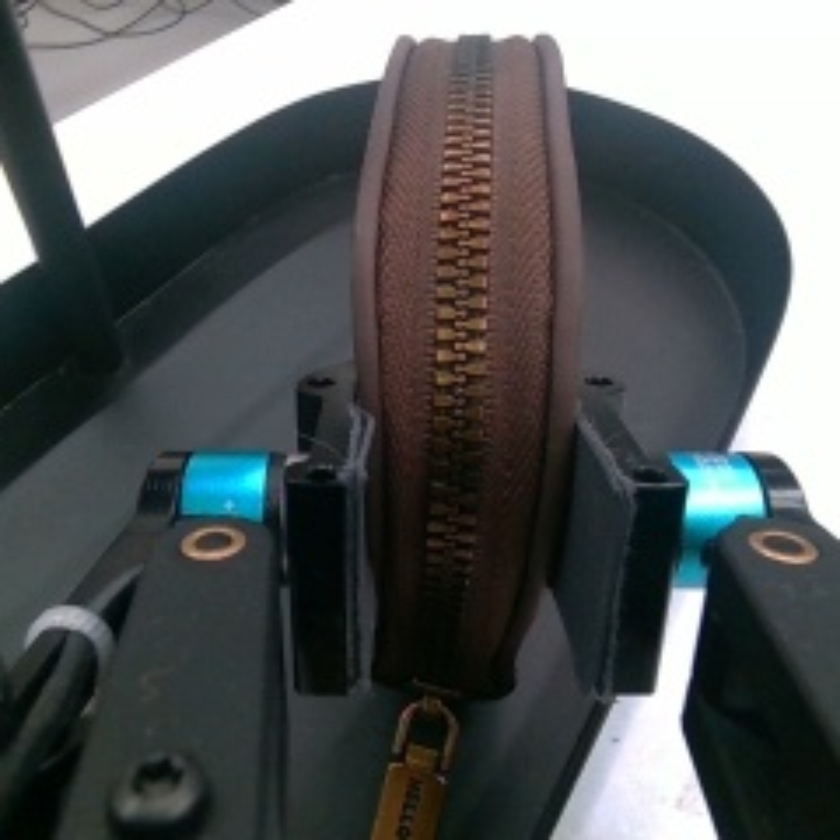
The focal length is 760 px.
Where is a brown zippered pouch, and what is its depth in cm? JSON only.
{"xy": [470, 201], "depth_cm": 8.7}
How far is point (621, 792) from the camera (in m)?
0.129
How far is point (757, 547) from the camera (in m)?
0.070
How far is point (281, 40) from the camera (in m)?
0.342
